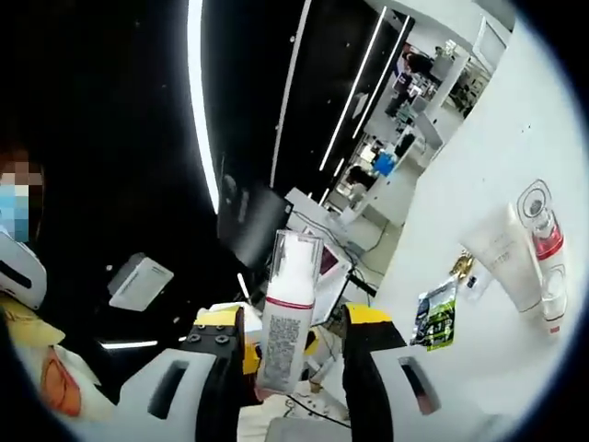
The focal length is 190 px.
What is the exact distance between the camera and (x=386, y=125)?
181.14 inches

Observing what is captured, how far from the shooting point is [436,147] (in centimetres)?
150.4

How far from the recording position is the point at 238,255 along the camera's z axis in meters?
1.086

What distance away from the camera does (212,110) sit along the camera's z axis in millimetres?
2050

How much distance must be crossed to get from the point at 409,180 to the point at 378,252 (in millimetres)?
1478

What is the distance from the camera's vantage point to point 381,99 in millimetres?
4259

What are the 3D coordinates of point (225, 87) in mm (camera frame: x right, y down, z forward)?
(-843, -1711, 1928)

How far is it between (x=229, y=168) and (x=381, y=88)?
5.940 metres

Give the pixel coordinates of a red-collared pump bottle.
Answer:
(545, 241)

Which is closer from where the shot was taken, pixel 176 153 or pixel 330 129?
pixel 176 153

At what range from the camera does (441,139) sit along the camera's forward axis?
4.400ft

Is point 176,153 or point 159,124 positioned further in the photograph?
point 176,153

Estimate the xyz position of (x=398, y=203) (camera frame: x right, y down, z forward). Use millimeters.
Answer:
(1607, -273, 2601)

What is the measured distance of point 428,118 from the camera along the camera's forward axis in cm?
136.1

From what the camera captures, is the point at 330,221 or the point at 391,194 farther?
the point at 330,221

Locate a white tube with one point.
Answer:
[504, 257]

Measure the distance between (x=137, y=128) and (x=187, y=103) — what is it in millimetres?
640

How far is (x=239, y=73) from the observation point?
1.912 metres

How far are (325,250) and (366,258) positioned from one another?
3.318 meters
